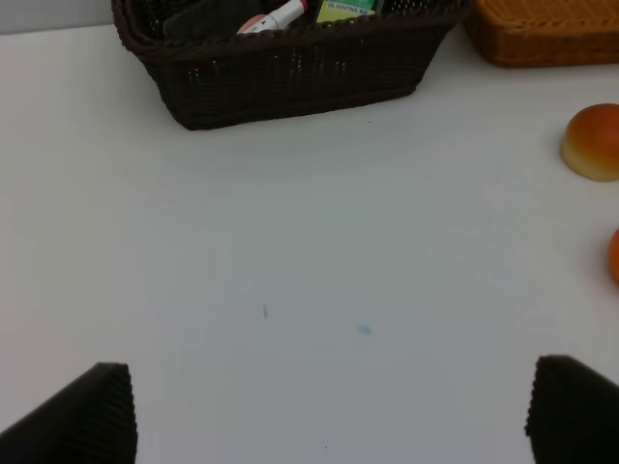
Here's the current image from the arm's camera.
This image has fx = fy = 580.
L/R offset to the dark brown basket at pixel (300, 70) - Left 0.013 metres.
